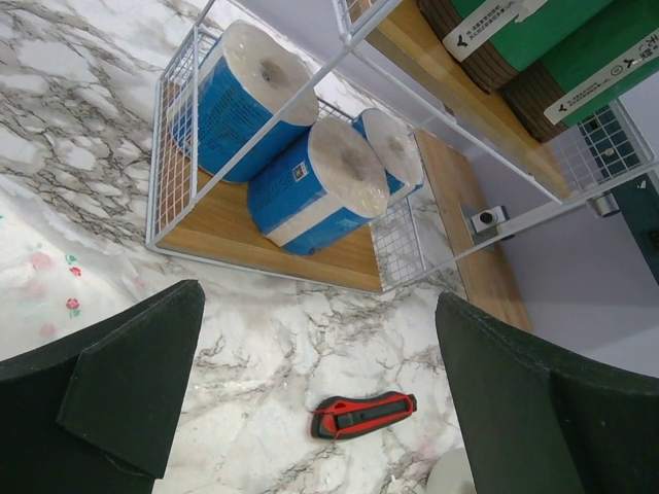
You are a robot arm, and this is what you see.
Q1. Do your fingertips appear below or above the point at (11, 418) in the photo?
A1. above

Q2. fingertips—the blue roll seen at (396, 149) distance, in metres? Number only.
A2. 0.373

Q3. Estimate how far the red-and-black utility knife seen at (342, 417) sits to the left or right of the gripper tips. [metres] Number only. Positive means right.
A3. 0.016

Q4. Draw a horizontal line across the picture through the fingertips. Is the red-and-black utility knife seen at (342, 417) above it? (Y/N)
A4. N

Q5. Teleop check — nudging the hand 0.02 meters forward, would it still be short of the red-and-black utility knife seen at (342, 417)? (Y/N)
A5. Y

